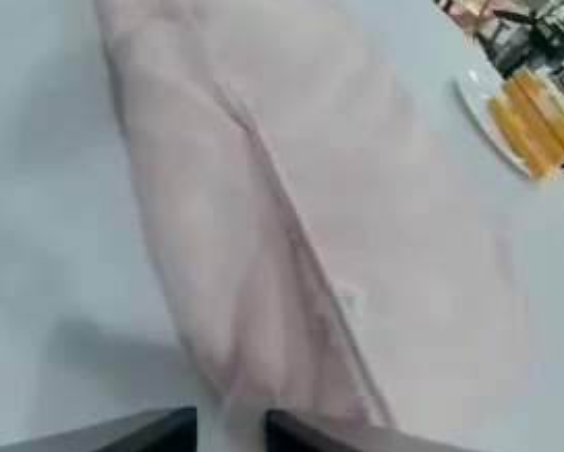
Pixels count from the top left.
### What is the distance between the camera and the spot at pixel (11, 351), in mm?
about 90 millimetres

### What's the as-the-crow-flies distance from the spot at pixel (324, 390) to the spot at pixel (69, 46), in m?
about 0.263 metres

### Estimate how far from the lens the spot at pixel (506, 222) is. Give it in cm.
about 24.7 centimetres

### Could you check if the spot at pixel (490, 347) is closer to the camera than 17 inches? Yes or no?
yes

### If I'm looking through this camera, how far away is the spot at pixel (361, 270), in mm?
about 165 millimetres

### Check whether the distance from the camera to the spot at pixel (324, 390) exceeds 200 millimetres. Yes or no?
no

